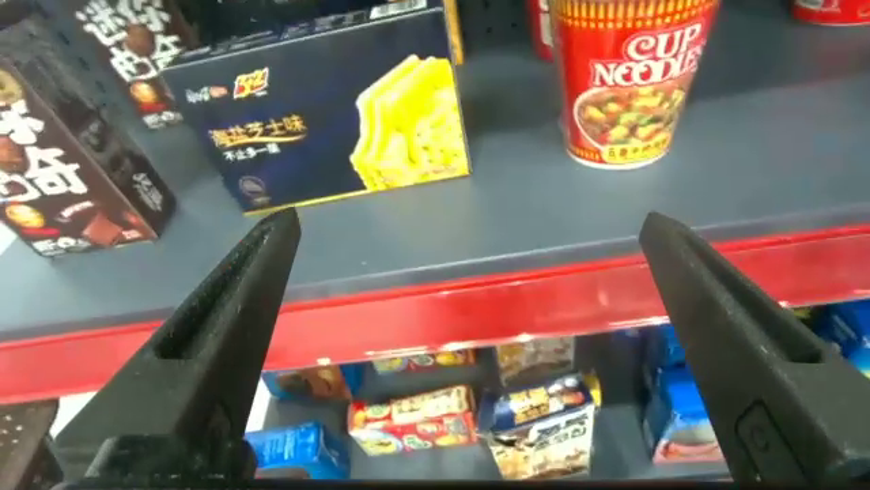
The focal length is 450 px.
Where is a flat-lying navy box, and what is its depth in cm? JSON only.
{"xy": [318, 102], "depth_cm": 24.3}
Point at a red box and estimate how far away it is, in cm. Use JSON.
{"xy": [424, 421], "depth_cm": 52.0}
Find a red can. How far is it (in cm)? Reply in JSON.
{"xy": [630, 41], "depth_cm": 20.7}
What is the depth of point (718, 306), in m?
0.092
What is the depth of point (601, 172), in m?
0.268
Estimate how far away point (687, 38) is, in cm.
20.7
